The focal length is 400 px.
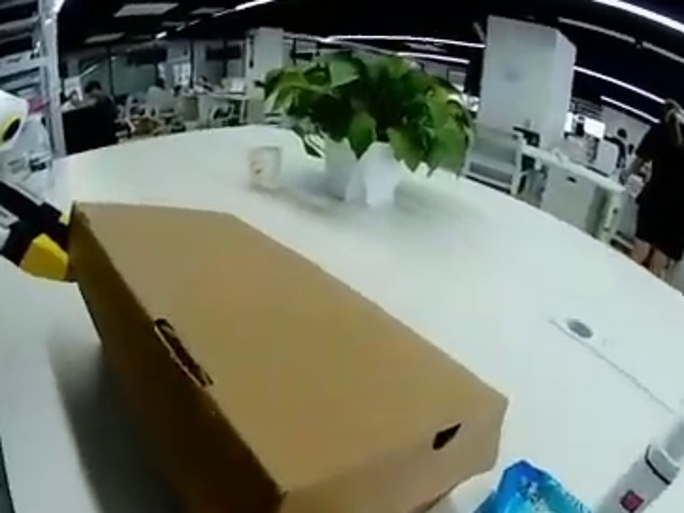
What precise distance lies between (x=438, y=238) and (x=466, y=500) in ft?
1.564

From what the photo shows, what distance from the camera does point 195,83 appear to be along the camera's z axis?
5.932 metres

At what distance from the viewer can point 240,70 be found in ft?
20.424

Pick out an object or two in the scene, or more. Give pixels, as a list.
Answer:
- box (260, 368)

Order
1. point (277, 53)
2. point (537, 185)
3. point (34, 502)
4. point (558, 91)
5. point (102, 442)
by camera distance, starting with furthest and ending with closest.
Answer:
point (277, 53)
point (558, 91)
point (537, 185)
point (102, 442)
point (34, 502)

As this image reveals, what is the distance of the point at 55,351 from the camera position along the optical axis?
0.975ft

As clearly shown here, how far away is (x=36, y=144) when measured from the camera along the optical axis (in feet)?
2.566

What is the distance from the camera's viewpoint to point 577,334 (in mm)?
448

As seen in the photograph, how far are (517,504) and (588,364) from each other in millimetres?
274

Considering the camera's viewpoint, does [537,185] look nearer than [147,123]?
Yes

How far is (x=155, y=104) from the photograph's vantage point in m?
5.146

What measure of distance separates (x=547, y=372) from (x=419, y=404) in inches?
11.89

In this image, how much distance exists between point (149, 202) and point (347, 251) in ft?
1.323

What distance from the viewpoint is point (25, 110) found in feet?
0.738

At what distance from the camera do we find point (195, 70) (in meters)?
5.896

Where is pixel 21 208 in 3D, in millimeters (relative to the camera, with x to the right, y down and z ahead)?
(-260, -59, 255)

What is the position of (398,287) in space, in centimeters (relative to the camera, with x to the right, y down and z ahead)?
(6.8, 3.6, 47.6)

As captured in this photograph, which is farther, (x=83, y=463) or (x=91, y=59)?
(x=91, y=59)
